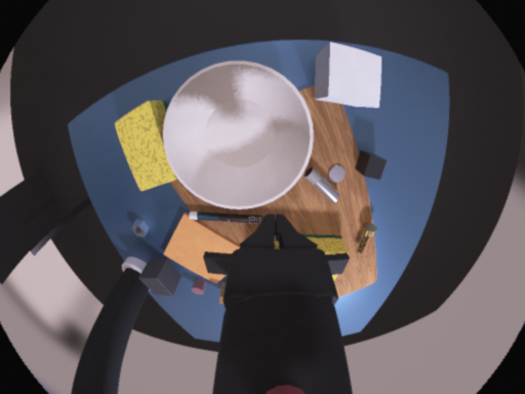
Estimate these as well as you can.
Estimate how much forward motion is left before the fingertips come level with the pen located at (226, 217). Use a full sentence.
The approach-axis offset between the TCP and the pen located at (226, 217) is 5.5 cm.
fingers to the cube located at (348, 76) how far
Reply in plain English.
Straight-line range from the fingertips to the cube located at (348, 76): 13.7 cm.
If I'm looking through this camera, how far away is the bolt located at (368, 232)? Use a full sentence.
From the viewpoint of this photo, the bolt located at (368, 232) is 21.4 cm away.
Is the pen located at (226, 217) leftwards compared to the claw?
Yep.
